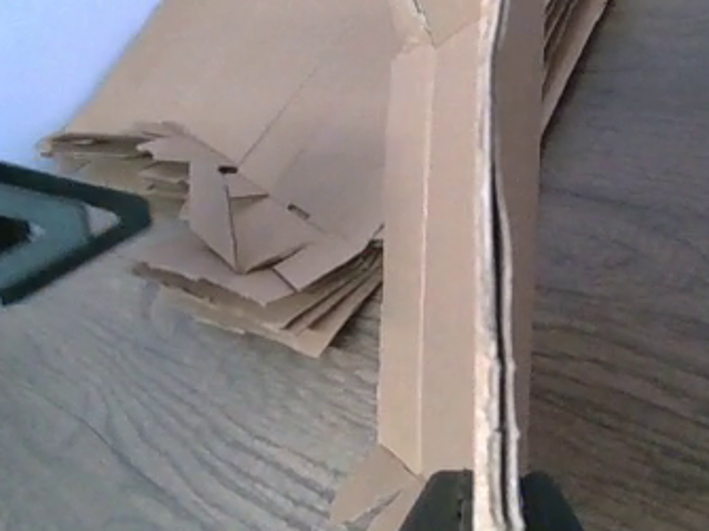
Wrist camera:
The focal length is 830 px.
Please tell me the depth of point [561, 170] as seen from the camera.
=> Maybe 0.402 metres.
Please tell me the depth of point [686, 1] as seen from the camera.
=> Maybe 0.404 metres.
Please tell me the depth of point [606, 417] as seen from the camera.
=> Maybe 0.316 metres.
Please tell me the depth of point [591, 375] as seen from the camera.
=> Maybe 0.330 metres.
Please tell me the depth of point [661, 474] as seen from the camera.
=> Maybe 0.290 metres.
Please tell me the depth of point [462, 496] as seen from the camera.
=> Maybe 0.083 metres.
